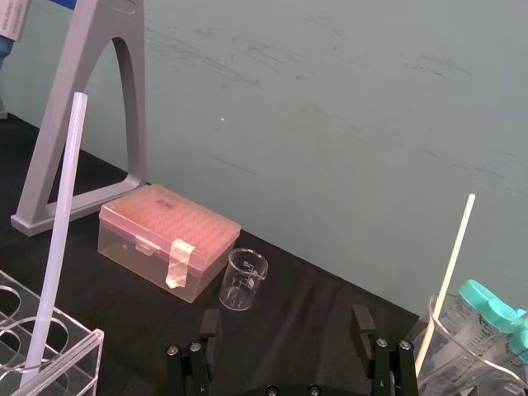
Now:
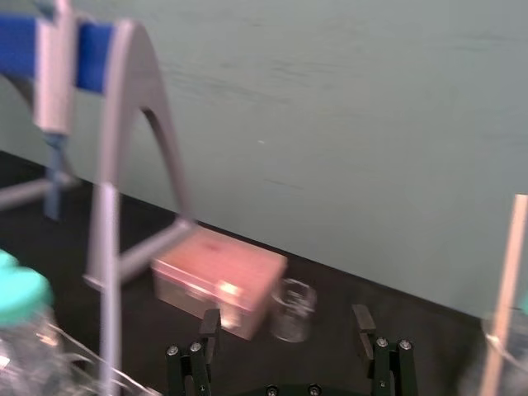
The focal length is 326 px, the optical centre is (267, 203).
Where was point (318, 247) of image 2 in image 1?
[261, 234]
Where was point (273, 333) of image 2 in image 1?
[219, 300]
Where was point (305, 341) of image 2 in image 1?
[249, 311]
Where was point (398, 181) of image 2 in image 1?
[348, 181]
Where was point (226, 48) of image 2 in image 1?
[204, 13]
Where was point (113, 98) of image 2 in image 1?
[85, 13]
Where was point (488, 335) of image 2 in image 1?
[430, 313]
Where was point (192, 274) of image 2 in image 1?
[145, 227]
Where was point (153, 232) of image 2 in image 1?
[96, 184]
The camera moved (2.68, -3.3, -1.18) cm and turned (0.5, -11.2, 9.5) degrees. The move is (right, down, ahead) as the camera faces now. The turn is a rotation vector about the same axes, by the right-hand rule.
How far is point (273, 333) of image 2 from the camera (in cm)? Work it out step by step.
Same point in image 1: (219, 300)
Lens distortion: small
Corrected for the turn = (219, 300) rotated by (-0.5, 11.2, -9.5) degrees = (300, 304)
Shift in y = 304 - 333 = -29 px
Pixels from centre = 304 - 203 = 101 px
Depth = (focal length * move down - pixels from centre * move ahead) / shift = (326 * (-3.3) - 101 * (-1.18)) / (-29) = (-1075.8 - (-119.18)) / (-29) = -956.62 / (-29) = 33.0 cm
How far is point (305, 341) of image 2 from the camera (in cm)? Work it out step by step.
Same point in image 1: (249, 311)
Lens distortion: small
Corrected for the turn = (249, 311) rotated by (-0.5, 11.2, -9.5) degrees = (332, 312)
Shift in y = 312 - 341 = -29 px
Pixels from centre = 312 - 203 = 109 px
Depth = (focal length * move down - pixels from centre * move ahead) / shift = (326 * (-3.3) - 109 * (-1.18)) / (-29) = (-1075.8 - (-128.62)) / (-29) = -947.18 / (-29) = 32.7 cm
